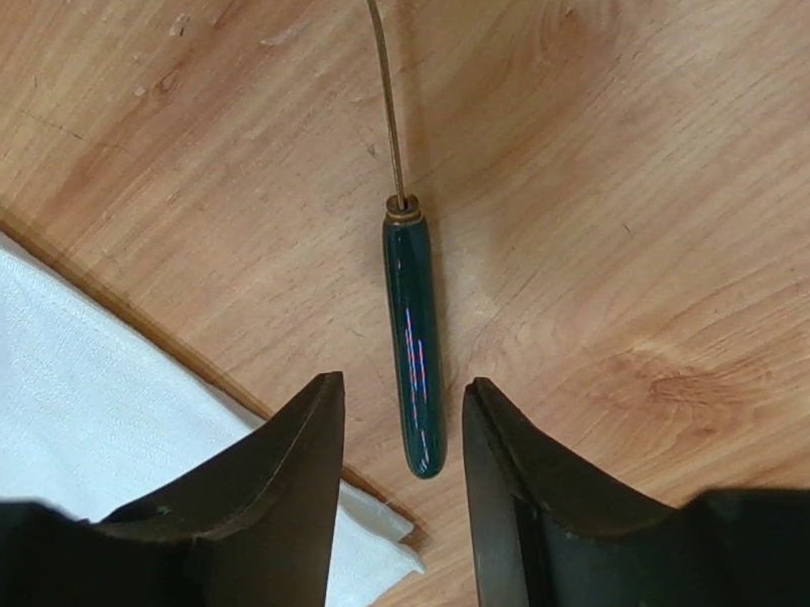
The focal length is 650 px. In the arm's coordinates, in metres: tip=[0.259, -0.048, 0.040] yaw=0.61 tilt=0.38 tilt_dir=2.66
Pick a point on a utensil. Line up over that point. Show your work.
Utensil: pixel (414, 317)
Spot straight below the gripper: (413, 348)
Offset right in the image ≈ 0.000 m
Offset up in the image ≈ 0.009 m
Image right, in the arm's axes = (cos(yaw), sin(yaw)) = (cos(0.61), sin(0.61)) = (0.820, 0.573)
Image up, in the arm's axes = (-sin(yaw), cos(yaw)) = (-0.573, 0.820)
Move = offset right × image right + offset up × image up = 0.000 × (0.820, 0.573) + 0.009 × (-0.573, 0.820) = (-0.005, 0.007) m
Target = tip + move = (0.259, -0.048) + (-0.005, 0.007) = (0.254, -0.041) m
Distance to move = √((-0.005)² + 0.007²) = 0.009 m
Lined up to begin with (within 0.02 m)? 0.009 < 0.02, so yes
